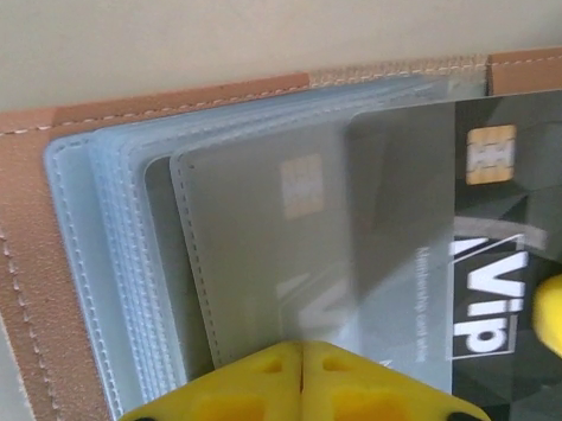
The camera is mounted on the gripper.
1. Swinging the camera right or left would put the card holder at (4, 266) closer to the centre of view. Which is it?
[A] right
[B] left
B
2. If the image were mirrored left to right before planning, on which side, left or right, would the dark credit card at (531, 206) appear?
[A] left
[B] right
A
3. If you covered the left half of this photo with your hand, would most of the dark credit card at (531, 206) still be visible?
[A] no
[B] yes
B
